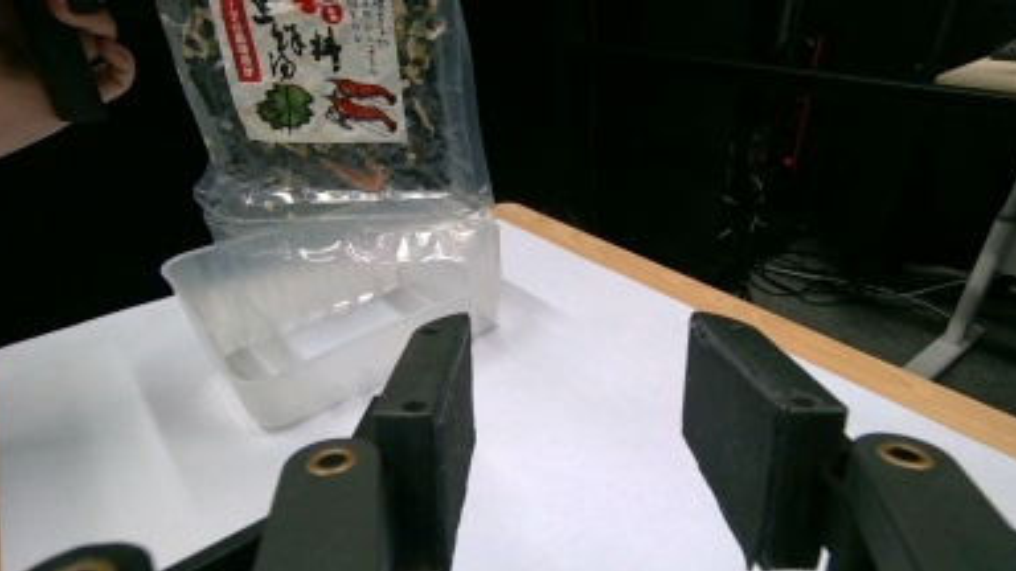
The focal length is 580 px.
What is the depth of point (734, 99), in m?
1.569
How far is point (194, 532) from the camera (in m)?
0.330
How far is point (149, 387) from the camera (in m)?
0.443
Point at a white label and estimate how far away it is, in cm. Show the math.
Location: (308, 48)
Endpoints: (226, 71), (398, 71)
Size in the image = 398 − 226 = 172 px
Real size ≈ 9.8 cm
Depth = focal length × real size ÷ size in the image = 580 × 9.8 ÷ 172 = 33.0 cm
